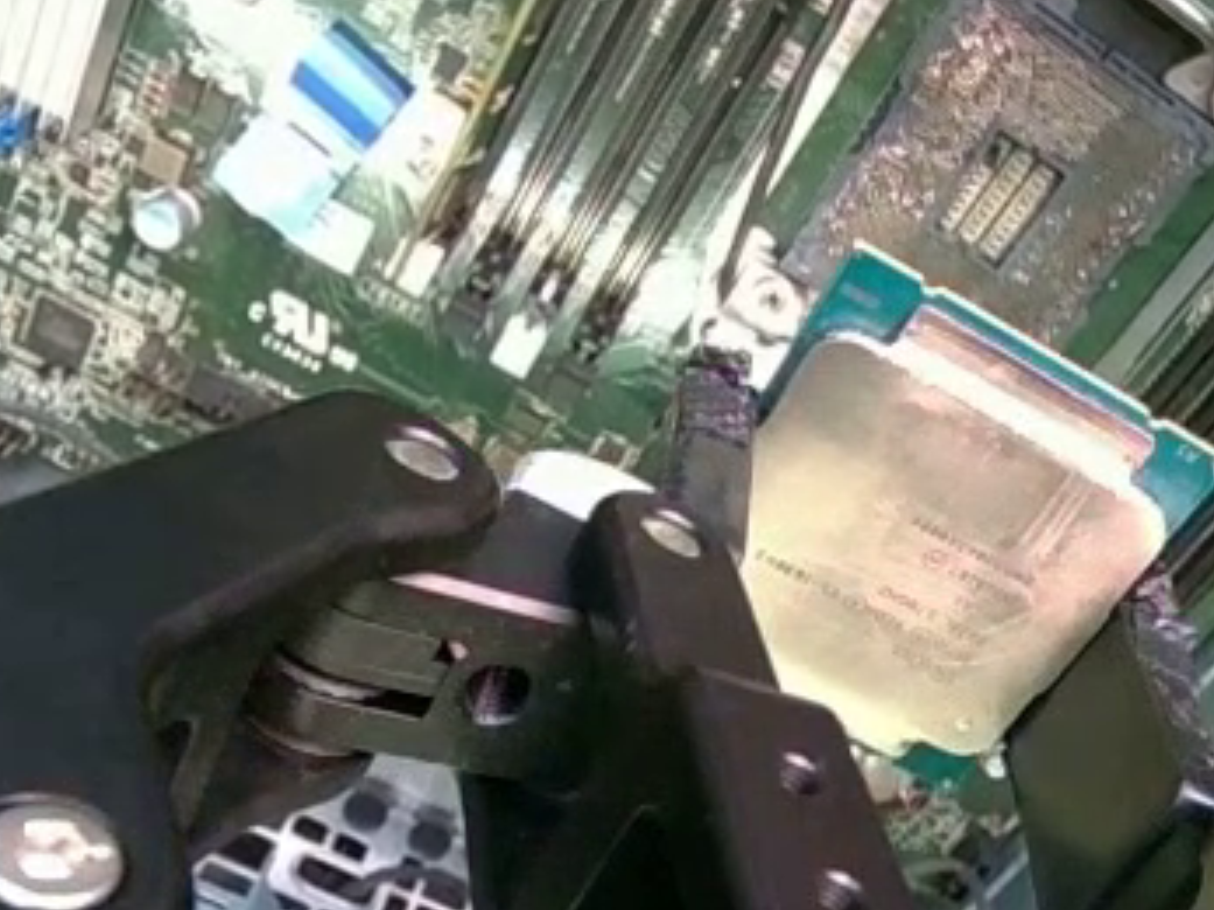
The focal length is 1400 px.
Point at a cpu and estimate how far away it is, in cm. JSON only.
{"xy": [956, 509], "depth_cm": 14.1}
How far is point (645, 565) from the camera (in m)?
0.105
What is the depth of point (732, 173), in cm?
23.3
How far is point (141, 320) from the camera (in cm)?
25.3
